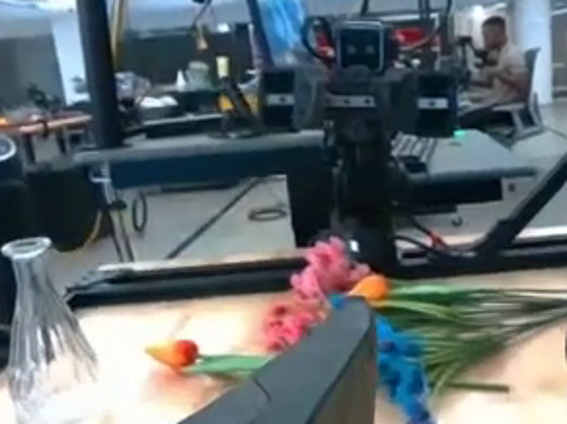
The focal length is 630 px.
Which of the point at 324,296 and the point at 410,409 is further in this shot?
the point at 324,296

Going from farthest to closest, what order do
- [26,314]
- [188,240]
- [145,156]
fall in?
[188,240], [145,156], [26,314]

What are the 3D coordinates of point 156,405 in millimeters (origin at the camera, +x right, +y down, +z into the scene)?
(-101, 160, 553)

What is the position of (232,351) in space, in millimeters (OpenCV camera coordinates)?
(-46, 136, 639)

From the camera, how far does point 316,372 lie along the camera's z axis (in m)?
0.076

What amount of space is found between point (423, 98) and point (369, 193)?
0.174m

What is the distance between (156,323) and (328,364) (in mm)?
686

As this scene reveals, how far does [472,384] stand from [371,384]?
442mm

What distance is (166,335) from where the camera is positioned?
27.76 inches

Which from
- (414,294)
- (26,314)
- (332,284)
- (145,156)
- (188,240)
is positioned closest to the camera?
(26,314)

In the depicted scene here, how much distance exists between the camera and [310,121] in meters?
0.586

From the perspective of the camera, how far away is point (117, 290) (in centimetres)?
83.2

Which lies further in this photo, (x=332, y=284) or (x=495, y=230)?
(x=495, y=230)

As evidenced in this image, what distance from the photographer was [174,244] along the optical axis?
13.823 ft

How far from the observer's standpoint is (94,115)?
3.948 feet

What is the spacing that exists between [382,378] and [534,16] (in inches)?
190.12

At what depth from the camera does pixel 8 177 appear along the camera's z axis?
5.363ft

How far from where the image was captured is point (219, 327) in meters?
0.702

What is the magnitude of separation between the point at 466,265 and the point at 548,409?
1.069ft

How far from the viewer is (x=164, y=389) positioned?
57.8 cm

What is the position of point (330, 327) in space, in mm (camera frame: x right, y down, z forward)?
(7, 17, 92)

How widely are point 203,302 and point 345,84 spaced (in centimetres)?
33.2

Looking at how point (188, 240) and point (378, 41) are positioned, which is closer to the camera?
point (378, 41)
